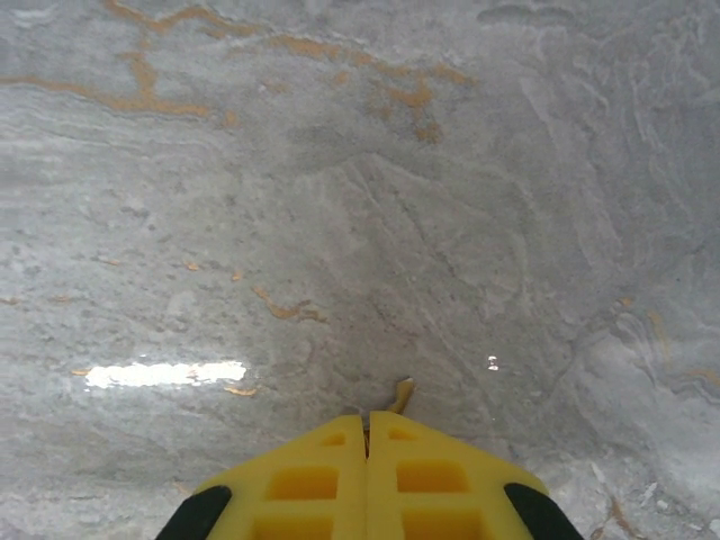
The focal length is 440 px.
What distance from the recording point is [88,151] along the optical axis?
8.5 cm

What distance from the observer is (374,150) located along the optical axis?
8.5 cm

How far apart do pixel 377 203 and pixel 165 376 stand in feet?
0.195

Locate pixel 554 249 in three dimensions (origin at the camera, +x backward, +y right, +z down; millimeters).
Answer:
(-89, 39, -4)

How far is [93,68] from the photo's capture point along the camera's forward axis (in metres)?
0.081

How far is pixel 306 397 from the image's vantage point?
0.097m

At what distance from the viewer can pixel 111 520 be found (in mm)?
104

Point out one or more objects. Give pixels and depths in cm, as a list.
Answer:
- key (399,393): 9.7 cm

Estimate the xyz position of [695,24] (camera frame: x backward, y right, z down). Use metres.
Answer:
(-0.080, 0.061, -0.045)

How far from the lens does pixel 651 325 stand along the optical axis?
93 mm

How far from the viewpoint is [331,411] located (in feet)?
0.320

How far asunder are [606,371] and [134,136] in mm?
110

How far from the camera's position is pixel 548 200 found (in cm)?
8.7

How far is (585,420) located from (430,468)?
4.7 centimetres
